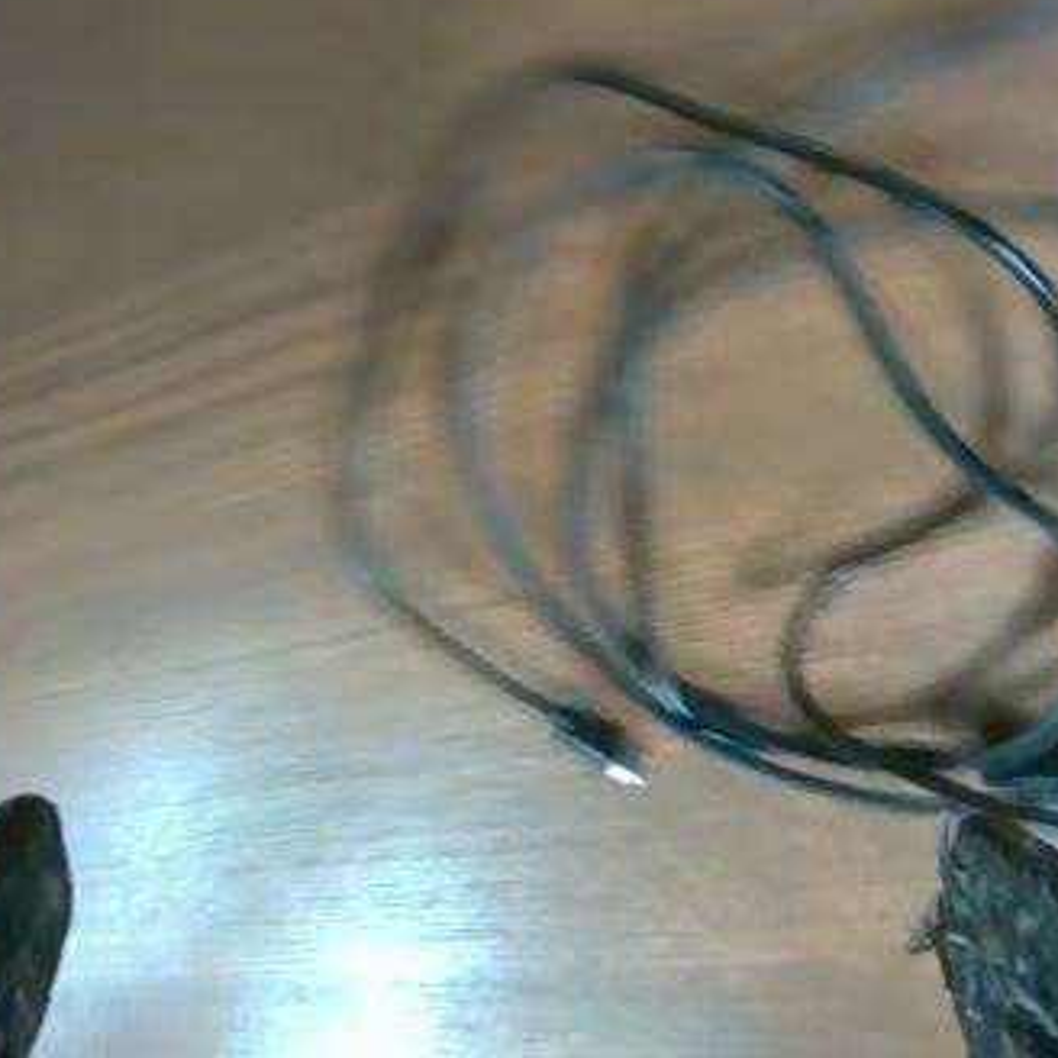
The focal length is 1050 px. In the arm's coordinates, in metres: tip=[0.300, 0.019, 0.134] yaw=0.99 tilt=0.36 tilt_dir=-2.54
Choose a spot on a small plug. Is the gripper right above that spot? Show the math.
Small plug: pixel (591, 733)
Where the gripper would land: (740, 450)
Error right in the image ≈ -0.032 m
Error up in the image ≈ -0.076 m
Image right, in the arm's axes = (cos(yaw), sin(yaw)) = (cos(0.99), sin(0.99)) = (0.549, 0.836)
Image up, in the arm's axes = (-sin(yaw), cos(yaw)) = (-0.836, 0.549)
Move = error right × image right + error up × image up = -0.032 × (0.549, 0.836) + (-0.076) × (-0.836, 0.549) = (0.046, -0.068) m
Target = tip + move = (0.300, 0.019) + (0.046, -0.068) = (0.346, -0.049) m
Length of the move = √(0.046² + (-0.068)²) = 0.082 m
Lined up (within 0.02 m)? 0.082 ≥ 0.02, so no
